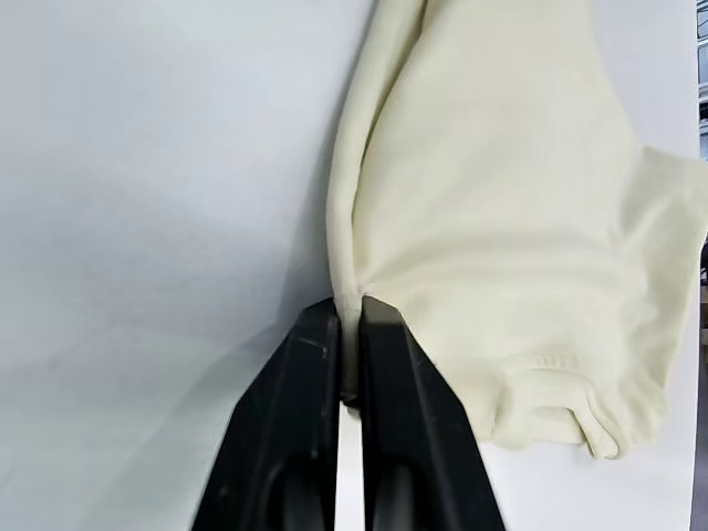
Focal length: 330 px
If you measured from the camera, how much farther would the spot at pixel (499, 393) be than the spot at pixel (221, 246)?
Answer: 2.1 inches
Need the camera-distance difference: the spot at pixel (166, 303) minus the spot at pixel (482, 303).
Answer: -1.8 inches
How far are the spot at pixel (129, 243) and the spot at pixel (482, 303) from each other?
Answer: 4.2 inches
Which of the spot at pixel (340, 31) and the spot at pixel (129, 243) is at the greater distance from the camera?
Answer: the spot at pixel (340, 31)
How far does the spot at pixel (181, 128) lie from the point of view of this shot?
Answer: 2.9 inches
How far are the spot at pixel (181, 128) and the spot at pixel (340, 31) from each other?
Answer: 2.0 inches
